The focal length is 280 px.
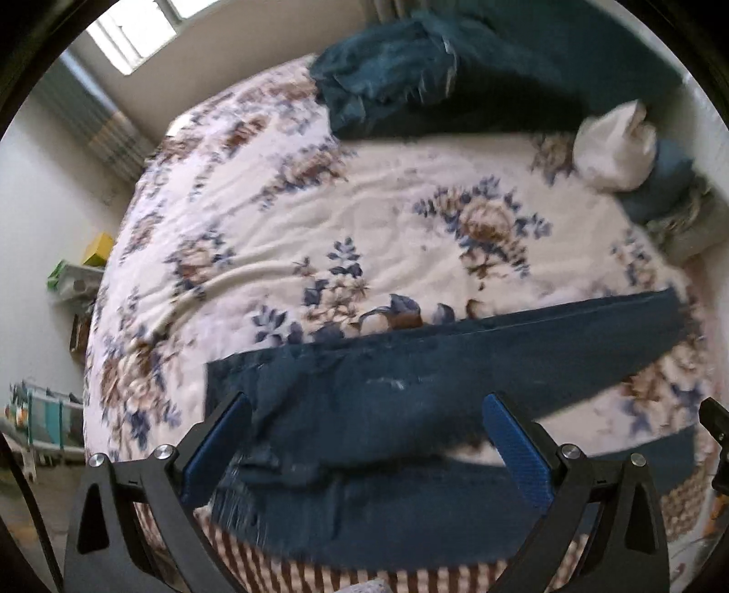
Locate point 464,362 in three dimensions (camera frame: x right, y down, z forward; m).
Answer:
(0.134, 0.072, 0.358)

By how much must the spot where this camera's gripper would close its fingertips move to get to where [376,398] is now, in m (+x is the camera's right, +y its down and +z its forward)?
(0.013, 0.083, 0.227)

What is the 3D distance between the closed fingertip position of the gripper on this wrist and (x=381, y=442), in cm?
24.3

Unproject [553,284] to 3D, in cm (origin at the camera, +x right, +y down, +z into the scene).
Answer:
(30.5, -4.0, 38.0)

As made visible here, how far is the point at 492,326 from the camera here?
0.373 m

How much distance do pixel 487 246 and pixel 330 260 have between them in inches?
10.56

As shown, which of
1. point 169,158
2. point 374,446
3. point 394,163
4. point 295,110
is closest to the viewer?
point 374,446

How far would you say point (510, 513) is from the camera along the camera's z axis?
0.273m

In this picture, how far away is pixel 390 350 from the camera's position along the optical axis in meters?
0.388

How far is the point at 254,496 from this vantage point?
335 millimetres

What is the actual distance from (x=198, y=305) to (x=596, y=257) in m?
0.783

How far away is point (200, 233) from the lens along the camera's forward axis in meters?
0.574

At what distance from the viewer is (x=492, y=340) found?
1.196 feet

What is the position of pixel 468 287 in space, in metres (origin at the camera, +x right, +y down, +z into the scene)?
(0.157, -0.034, 0.409)

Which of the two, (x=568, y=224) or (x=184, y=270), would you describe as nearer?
(x=568, y=224)

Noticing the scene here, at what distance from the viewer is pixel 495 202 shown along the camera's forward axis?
44.8 cm

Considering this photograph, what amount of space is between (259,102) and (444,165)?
77.1 cm

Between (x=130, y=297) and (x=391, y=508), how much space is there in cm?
80.9

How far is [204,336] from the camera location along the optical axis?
1.560 feet

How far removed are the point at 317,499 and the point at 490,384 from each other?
290mm

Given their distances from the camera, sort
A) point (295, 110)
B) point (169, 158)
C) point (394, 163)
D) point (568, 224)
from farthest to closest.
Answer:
point (169, 158) → point (295, 110) → point (394, 163) → point (568, 224)

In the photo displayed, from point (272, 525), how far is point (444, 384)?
0.340 metres

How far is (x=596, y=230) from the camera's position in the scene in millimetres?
390

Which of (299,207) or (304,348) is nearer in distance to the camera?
(304,348)

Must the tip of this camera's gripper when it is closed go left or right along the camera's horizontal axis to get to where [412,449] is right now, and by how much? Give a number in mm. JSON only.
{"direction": "right", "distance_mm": 60}

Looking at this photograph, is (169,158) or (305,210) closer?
(305,210)

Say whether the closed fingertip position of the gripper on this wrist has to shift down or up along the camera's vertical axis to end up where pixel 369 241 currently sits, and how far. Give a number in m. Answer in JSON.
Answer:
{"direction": "up", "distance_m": 0.152}
